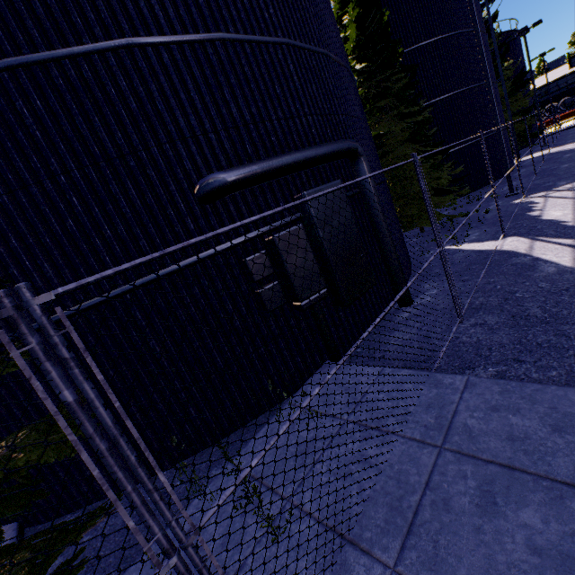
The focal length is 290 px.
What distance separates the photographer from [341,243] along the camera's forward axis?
566cm

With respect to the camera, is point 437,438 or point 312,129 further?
point 312,129

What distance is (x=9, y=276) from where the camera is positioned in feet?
12.8

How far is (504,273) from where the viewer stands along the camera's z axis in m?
6.55

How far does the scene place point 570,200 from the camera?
10.3 metres

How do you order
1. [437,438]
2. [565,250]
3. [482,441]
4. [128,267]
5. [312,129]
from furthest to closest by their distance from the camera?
[565,250] → [312,129] → [437,438] → [482,441] → [128,267]

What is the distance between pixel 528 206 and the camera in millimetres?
10859

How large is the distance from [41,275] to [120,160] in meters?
1.95

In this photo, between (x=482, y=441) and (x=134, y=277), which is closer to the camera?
(x=482, y=441)

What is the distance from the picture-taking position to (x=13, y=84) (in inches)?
143

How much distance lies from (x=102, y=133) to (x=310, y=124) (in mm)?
3673

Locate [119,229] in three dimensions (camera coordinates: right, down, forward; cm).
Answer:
(-243, -84, 415)

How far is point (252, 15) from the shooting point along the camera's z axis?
5074 mm

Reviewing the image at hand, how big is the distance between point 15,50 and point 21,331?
4.51m

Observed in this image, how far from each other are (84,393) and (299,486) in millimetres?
2826

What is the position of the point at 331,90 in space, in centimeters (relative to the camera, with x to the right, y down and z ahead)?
(98, -444, 647)

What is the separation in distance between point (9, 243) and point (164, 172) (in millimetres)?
2254

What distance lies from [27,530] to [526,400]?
24.9 feet

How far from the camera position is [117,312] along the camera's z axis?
4.27 metres

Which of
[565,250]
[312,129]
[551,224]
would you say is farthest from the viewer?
[551,224]

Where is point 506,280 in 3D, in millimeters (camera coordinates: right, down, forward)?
(4759, -147, 6254)

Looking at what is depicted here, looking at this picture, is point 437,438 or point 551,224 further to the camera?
point 551,224

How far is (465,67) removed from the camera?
17531mm
